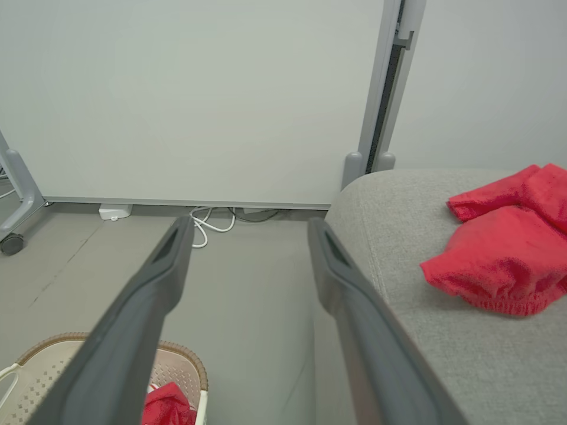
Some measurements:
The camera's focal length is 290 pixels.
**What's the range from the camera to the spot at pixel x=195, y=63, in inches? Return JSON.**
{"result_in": 23.5}

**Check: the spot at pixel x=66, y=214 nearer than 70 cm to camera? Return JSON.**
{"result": false}

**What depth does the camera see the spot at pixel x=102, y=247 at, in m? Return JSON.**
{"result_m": 0.758}

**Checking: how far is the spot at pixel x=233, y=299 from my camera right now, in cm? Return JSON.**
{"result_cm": 65.2}

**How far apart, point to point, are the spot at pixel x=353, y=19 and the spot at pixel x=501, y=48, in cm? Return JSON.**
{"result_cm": 29.1}

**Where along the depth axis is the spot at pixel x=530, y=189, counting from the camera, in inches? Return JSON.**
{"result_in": 10.0}

